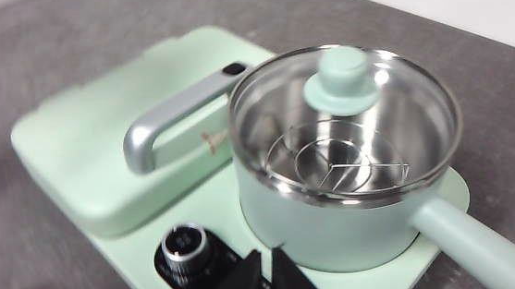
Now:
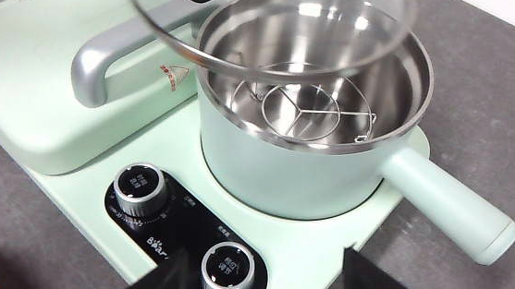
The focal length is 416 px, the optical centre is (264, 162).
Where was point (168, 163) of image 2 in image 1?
[211, 222]
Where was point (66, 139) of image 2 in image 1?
[119, 206]
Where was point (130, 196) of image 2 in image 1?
[177, 254]
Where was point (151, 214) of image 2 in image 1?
[195, 271]
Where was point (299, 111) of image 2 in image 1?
[330, 166]
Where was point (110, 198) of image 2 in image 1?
[159, 257]
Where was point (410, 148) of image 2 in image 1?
[441, 198]
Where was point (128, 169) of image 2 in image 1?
[174, 229]
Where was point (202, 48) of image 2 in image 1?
[234, 115]
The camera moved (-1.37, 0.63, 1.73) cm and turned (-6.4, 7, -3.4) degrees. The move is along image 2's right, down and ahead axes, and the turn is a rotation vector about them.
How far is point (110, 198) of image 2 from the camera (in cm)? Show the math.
In image 1: (159, 257)
Lens distortion: small
Corrected for the turn = (159, 257) rotated by (6.4, -7, 3.4) degrees = (101, 204)
Parallax in x = 101 - 110 = -9 px, too small to triangulate
Depth ~ 29.3 cm
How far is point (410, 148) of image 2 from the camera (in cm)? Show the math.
In image 1: (441, 198)
Lens distortion: small
Corrected for the turn = (441, 198) rotated by (6.4, -7, 3.4) degrees = (382, 159)
Parallax in x = 382 - 410 = -28 px
Pixels from centre = 382 - 264 = 118 px
Depth = (focal length * move right - pixels from centre * move ahead) / parallax = (416 * (-1.37) - 118 * 1.73) / (-28) = (-569.92 - 204.14) / (-28) = -774.06 / (-28) = 27.6 cm
